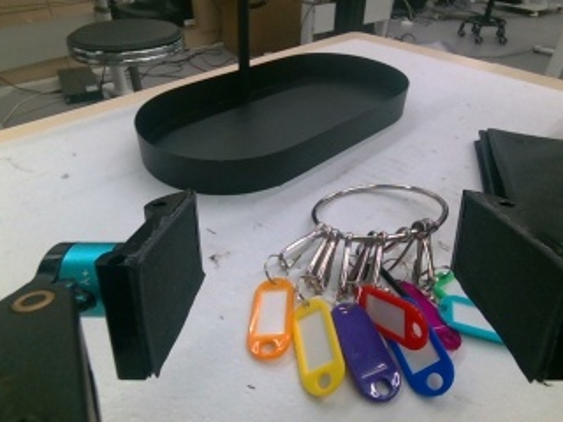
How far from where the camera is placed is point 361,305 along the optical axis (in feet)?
0.641

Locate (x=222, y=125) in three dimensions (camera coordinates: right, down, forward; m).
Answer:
(-0.057, -0.083, 0.373)

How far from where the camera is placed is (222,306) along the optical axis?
206mm

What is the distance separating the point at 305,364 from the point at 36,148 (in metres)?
0.306

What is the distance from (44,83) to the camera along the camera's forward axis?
6.999 ft

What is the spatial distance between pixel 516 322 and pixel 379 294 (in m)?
0.108

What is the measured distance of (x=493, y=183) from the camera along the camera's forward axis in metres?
0.291

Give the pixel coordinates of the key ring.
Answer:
(380,210)

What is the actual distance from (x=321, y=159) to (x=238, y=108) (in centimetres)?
13.5

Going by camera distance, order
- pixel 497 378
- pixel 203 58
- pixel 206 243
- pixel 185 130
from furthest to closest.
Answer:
pixel 203 58, pixel 185 130, pixel 206 243, pixel 497 378

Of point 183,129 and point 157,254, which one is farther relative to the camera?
point 183,129

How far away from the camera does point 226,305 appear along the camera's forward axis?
0.679ft

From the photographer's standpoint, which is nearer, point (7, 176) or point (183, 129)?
point (7, 176)

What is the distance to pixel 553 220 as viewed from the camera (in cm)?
24.6

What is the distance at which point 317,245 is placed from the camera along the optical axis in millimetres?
243

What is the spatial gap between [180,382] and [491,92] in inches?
18.59

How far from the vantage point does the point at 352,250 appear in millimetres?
217

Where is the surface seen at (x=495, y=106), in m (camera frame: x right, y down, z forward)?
(0.243, -0.119, 0.423)
